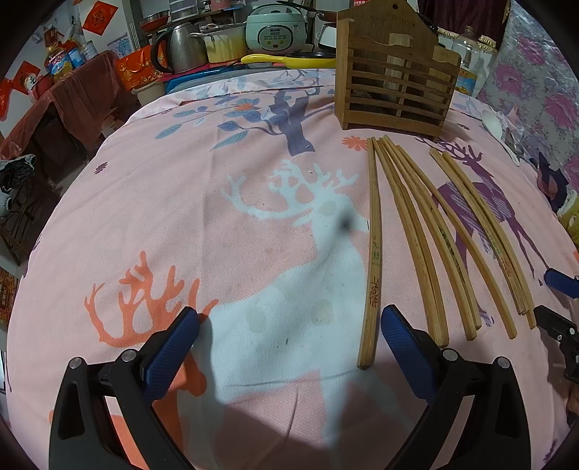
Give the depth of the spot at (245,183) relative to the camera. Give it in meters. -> 0.17 m
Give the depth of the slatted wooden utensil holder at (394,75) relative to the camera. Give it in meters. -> 0.17 m
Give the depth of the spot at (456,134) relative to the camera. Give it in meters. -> 0.24 m
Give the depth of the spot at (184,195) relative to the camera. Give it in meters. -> 0.16 m
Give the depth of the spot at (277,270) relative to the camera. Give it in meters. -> 0.13 m
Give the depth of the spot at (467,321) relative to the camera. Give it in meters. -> 0.10 m
